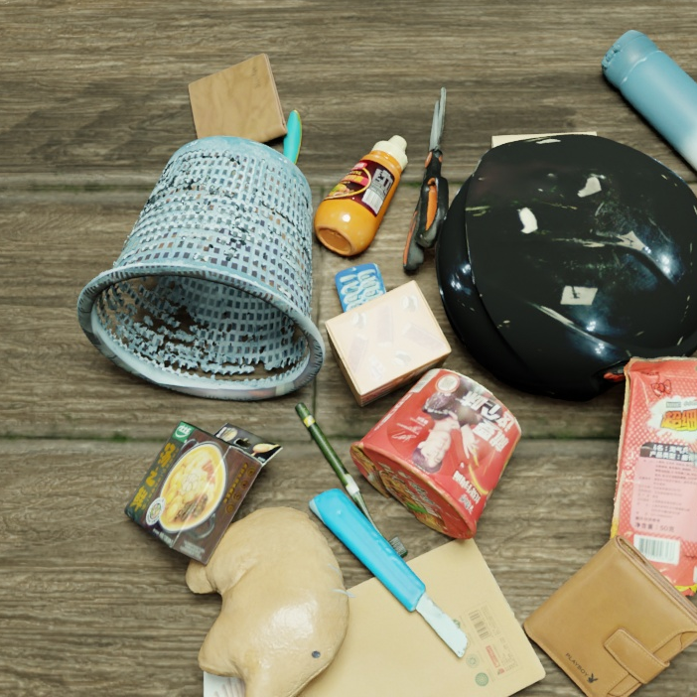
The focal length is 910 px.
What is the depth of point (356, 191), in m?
0.941
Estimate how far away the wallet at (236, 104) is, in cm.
102.4
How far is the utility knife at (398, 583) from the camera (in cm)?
84.3
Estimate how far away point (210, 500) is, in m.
0.825
